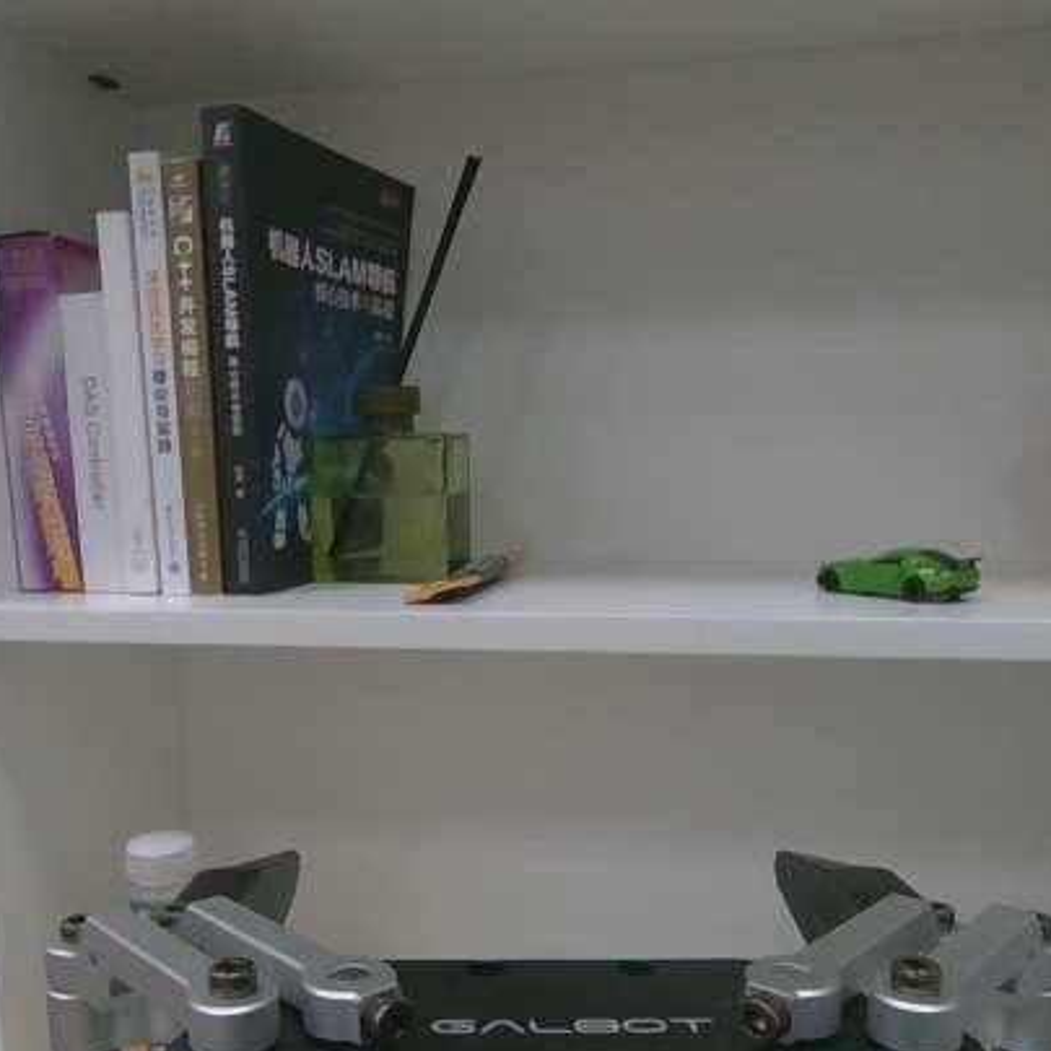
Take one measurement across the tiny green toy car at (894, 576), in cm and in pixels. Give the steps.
Actual size ≈ 7.8 cm
Edge pixels: (818, 576), (979, 576)
Apparent size = 979 - 818 = 161 px
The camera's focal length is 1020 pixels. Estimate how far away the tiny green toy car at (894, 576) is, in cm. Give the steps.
Distance from the camera = focal length * actual size / apparent size = 1020 * 7.8 / 161 = 49.4 cm
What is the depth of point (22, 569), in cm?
60.8
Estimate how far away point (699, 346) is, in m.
0.678
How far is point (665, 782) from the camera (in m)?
0.735
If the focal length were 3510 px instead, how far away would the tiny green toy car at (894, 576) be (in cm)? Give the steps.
Distance from the camera = focal length * actual size / apparent size = 3510 * 7.8 / 161 = 170.0 cm
